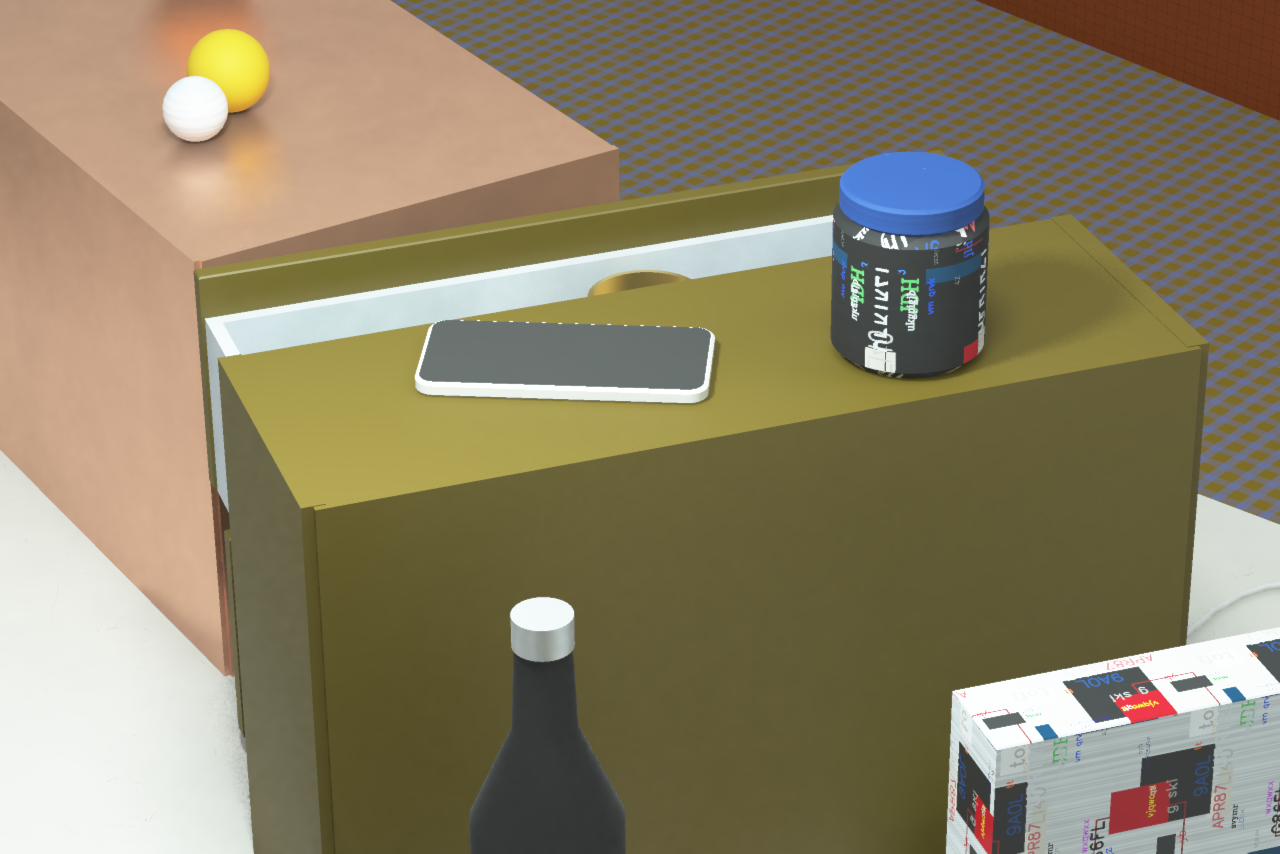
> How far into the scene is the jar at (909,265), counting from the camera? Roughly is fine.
Approx. 1.8 m.
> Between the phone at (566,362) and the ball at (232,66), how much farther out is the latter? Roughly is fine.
Approx. 0.4 m.
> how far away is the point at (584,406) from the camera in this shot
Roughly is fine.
Approx. 1.9 m.
